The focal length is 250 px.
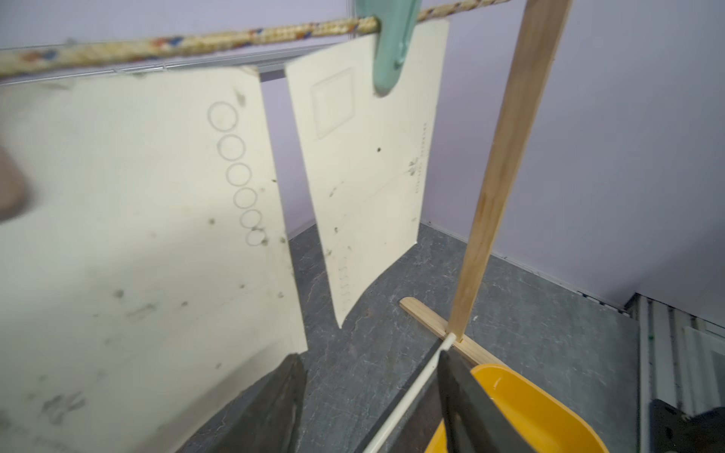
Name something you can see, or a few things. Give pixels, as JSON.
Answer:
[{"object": "pale twisted string", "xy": [196, 40]}]

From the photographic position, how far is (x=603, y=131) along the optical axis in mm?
435

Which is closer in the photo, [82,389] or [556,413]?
[82,389]

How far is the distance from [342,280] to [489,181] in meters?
0.190

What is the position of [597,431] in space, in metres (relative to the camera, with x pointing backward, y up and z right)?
(-0.351, -0.270, 0.320)

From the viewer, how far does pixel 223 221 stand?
8.9 centimetres

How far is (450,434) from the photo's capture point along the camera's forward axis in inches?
2.61

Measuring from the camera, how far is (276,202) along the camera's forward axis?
0.332ft

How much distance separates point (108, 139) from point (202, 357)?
0.087 metres

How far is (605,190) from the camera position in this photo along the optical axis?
470 mm

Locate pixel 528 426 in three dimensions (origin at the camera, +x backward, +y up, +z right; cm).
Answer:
(-35.3, -26.4, 22.7)

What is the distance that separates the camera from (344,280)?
0.163 m

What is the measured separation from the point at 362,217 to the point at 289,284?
0.175ft

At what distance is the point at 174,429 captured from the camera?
4.51 inches

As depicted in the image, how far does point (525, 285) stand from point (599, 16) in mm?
446

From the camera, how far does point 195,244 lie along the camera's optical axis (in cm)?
8.6

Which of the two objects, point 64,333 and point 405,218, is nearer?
point 64,333

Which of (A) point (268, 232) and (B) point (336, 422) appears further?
(B) point (336, 422)
